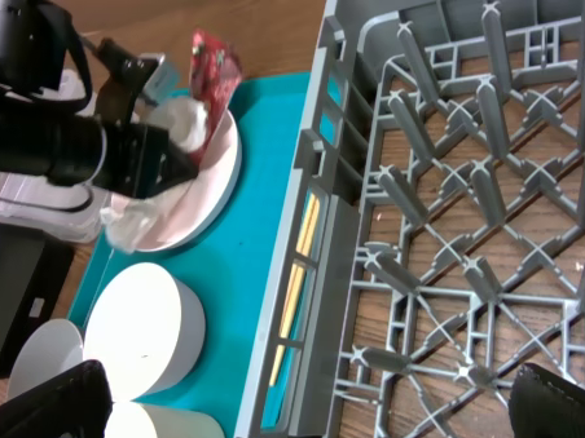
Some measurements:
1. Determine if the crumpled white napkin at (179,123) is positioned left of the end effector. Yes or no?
Yes.
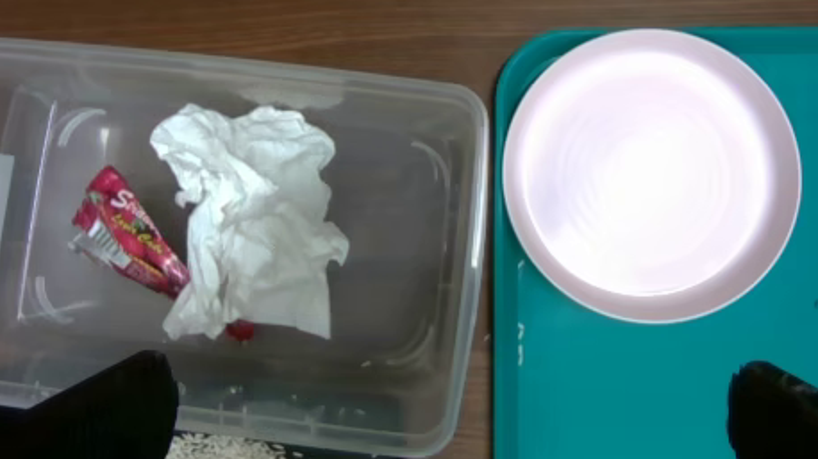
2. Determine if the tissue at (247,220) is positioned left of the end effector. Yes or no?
Yes.
